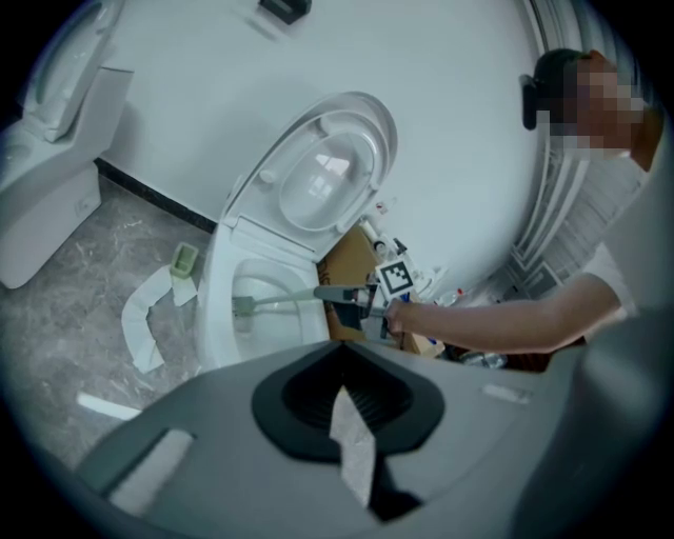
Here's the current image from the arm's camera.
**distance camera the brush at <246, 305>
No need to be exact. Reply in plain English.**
Somewhere near 551 millimeters.

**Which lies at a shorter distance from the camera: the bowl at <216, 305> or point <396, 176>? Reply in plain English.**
Pretty sure it's the bowl at <216, 305>.

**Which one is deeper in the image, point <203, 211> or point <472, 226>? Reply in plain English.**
Point <472, 226>.

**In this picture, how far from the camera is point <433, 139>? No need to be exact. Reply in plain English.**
About 649 millimeters.

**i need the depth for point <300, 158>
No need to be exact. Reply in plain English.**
About 349 millimeters from the camera.

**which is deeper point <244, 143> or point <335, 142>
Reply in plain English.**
Point <244, 143> is farther.

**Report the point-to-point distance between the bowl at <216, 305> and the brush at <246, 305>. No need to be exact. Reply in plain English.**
Estimated: 303 millimeters.

